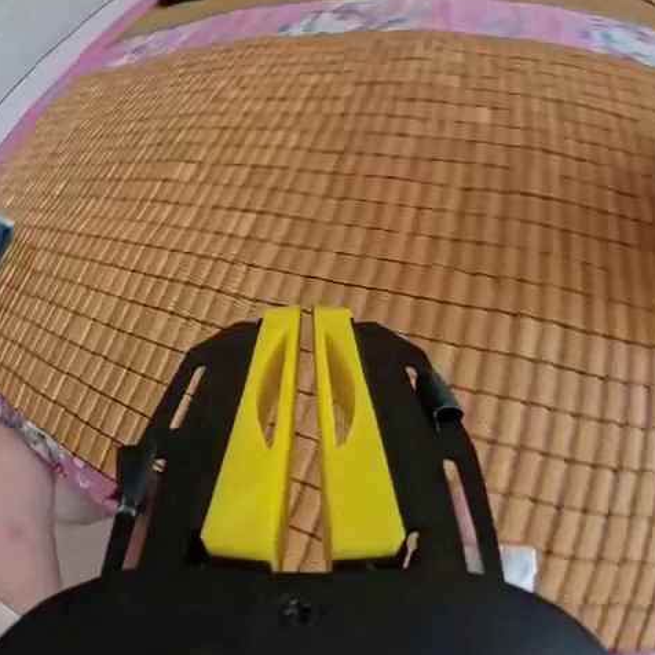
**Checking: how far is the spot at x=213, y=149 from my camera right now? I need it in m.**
Around 0.508 meters

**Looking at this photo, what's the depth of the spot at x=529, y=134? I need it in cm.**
Around 40.3 centimeters

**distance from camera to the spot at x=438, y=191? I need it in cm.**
Around 39.9 centimeters

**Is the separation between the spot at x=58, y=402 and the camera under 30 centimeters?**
No

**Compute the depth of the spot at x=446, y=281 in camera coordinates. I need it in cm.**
Around 35.3 centimeters

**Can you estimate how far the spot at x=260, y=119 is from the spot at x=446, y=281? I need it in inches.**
Around 14.8 inches

